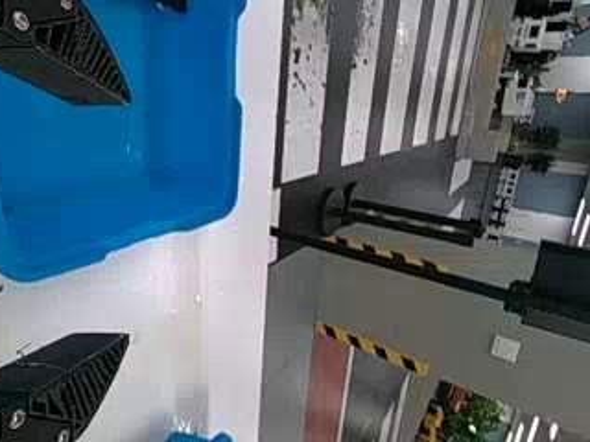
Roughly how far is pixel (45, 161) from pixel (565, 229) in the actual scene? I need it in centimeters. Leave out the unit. 1337.7
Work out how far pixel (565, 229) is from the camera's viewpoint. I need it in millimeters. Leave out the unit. 11297
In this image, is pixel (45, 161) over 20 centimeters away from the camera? Yes
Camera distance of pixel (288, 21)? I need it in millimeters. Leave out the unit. 1819
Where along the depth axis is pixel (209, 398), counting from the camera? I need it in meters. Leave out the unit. 0.595
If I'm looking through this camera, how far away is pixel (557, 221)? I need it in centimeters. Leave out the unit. 1140.7
